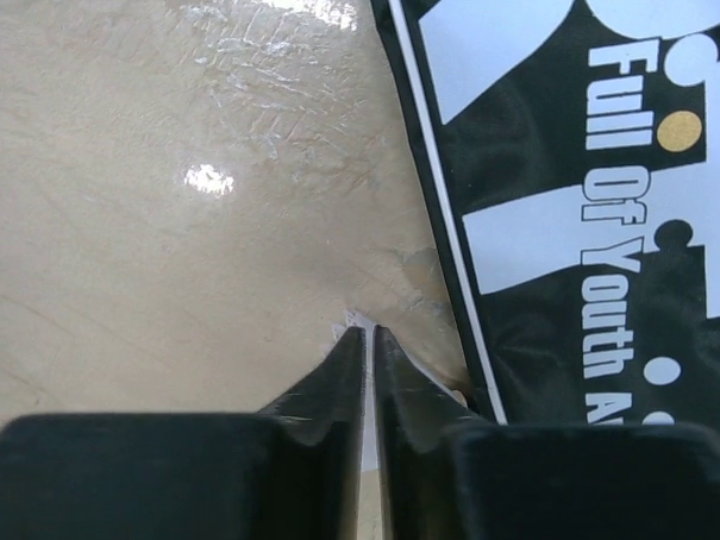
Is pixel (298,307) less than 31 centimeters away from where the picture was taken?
Yes.
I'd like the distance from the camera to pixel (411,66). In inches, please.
The depth is 5.6 inches.
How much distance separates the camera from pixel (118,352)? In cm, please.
Somewhere near 22.4 centimeters.
